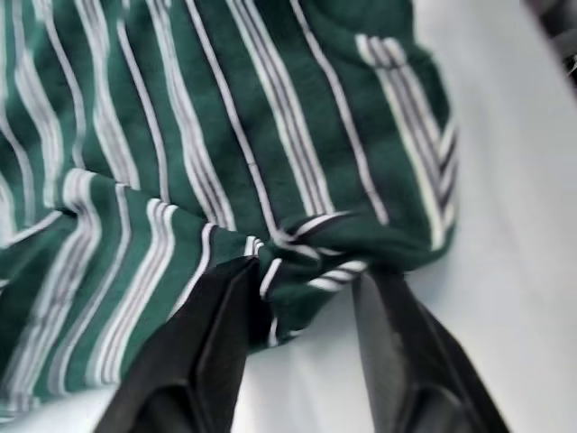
Query: I need to know which of the point at x=293, y=68 and the cloth near x=306, y=271 is farther from the camera. Tell me briefly.
Result: the point at x=293, y=68
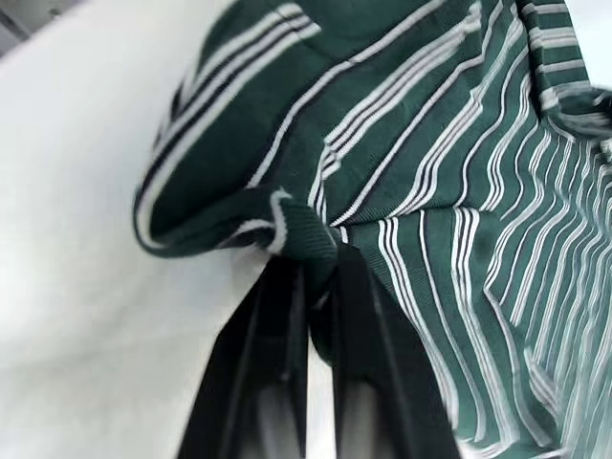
Query: I need to know which of the point at x=382, y=56 and the hem near x=306, y=235 is farther from the camera. Tell me briefly.
Result: the point at x=382, y=56
